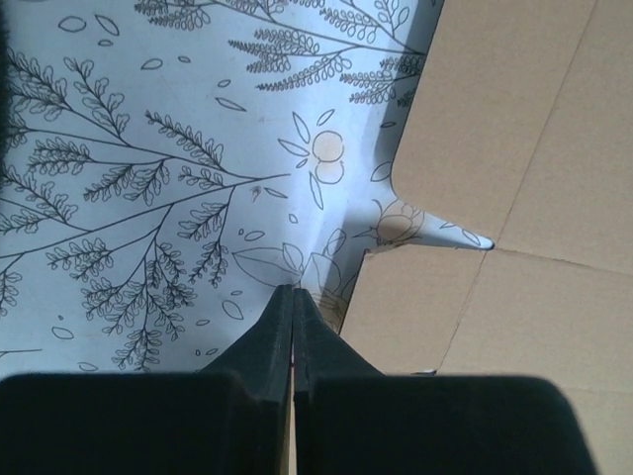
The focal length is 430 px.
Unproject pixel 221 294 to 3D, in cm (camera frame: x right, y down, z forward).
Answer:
(-3.3, 2.0, 14.6)

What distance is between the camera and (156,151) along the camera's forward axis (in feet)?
0.412

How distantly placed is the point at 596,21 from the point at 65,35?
0.165m

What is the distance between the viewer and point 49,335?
0.448 ft

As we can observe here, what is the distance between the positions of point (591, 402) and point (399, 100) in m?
0.182

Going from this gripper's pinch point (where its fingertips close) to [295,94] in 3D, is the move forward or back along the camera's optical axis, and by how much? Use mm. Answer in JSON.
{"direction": "back", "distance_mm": 19}

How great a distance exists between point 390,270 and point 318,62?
0.246 feet

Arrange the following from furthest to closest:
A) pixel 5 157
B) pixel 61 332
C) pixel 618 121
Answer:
pixel 618 121 → pixel 61 332 → pixel 5 157

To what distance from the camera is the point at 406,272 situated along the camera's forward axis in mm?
158

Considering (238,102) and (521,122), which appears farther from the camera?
(521,122)

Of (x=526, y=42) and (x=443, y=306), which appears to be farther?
(x=443, y=306)

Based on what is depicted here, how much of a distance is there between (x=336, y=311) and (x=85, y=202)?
0.093m

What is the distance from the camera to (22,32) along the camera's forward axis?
0.108m

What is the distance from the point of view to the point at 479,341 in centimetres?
17.9

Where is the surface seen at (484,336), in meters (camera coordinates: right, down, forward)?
(0.070, 0.042, 0.179)

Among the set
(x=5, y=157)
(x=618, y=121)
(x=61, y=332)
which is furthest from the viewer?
(x=618, y=121)

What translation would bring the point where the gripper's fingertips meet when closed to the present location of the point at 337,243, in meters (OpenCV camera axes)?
(0.015, -0.018, 0.001)

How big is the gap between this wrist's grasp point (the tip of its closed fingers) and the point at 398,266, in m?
0.039

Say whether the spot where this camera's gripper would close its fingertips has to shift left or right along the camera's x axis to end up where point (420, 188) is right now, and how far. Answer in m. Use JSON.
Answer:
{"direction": "right", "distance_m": 0.043}

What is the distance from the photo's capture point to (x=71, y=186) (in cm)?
12.3

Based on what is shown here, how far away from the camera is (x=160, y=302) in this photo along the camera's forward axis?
0.465 ft

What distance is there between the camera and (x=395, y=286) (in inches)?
6.25

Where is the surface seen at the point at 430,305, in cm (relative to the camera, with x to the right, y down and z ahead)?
(4.4, 2.6, 16.6)

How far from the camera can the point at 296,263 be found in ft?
0.489

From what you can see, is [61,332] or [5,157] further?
[61,332]

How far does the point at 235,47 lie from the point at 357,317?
0.328ft

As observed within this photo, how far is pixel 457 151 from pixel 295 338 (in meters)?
0.089
